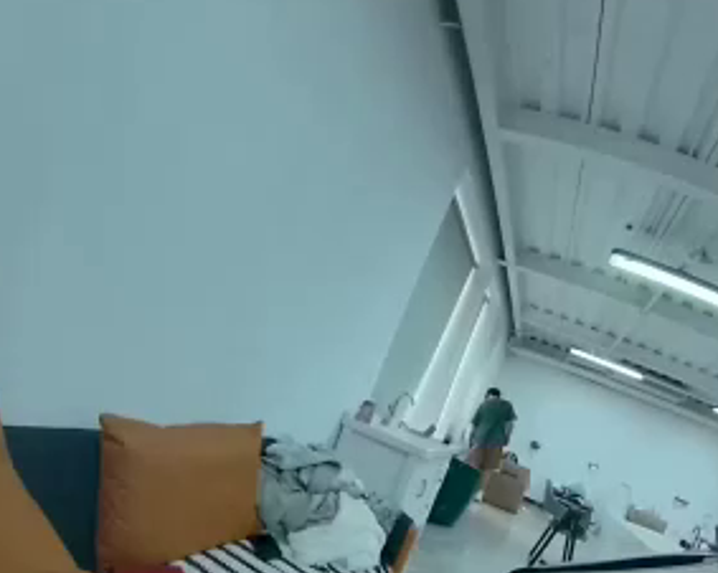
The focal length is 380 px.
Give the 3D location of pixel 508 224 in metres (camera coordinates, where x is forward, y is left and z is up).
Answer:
(3.211, -1.238, 0.581)

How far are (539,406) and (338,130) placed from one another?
3.810 m

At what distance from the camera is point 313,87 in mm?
1359

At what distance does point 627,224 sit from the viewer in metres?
2.543

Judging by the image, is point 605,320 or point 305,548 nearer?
point 305,548

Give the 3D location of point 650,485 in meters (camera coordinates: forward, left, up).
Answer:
(3.019, -3.210, -2.066)

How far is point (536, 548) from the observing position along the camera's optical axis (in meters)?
2.461

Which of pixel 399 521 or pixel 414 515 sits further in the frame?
pixel 414 515

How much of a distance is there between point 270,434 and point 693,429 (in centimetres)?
448.9

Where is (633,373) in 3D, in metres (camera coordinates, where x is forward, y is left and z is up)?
(3.606, -3.122, -0.846)

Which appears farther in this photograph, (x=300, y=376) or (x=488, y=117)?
(x=488, y=117)

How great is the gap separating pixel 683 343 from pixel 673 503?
6.176 ft

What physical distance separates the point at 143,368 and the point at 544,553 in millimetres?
3311

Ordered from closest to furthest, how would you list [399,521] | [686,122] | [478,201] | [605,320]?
[399,521] < [686,122] < [478,201] < [605,320]

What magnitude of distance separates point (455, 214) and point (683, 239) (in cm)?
174.1

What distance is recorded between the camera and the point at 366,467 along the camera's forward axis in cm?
183.0

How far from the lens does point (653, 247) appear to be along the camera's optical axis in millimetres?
2541

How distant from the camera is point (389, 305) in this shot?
7.104ft

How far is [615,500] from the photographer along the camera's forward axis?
10.298 feet

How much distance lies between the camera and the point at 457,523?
2.992 metres

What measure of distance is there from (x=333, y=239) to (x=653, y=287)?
306.0 centimetres

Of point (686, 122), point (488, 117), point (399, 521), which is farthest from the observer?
point (488, 117)

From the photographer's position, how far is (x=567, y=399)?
3.864m
